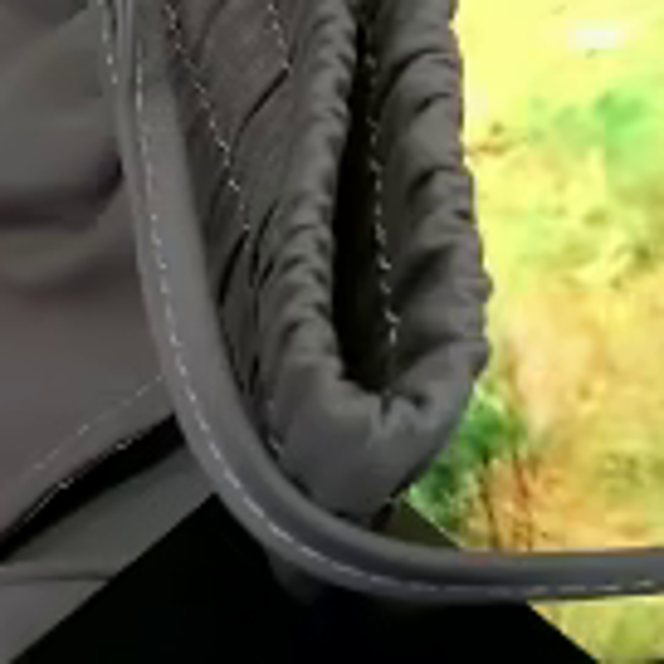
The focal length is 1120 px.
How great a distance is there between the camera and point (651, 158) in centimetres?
27.7

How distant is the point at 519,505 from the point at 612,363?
0.044 m

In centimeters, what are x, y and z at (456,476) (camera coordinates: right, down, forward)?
(3.3, 3.8, 29.3)

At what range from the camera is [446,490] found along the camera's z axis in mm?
294

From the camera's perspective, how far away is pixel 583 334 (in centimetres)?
28.2

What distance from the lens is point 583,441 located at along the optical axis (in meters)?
0.286

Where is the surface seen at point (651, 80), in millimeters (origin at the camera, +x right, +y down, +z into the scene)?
(78, -61, 276)

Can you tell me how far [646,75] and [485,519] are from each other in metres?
0.118

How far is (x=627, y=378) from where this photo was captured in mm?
282

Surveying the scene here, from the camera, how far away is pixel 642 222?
0.913ft

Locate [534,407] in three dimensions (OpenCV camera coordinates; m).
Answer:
(0.052, 0.019, 0.286)

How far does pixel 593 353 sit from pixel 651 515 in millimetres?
44

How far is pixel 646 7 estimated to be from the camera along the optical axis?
27.5cm

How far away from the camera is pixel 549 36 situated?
0.279 metres

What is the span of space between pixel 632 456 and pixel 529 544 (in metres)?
0.035

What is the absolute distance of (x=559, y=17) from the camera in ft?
0.913

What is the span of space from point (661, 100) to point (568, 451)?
3.54 inches

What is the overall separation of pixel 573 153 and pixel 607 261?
28mm
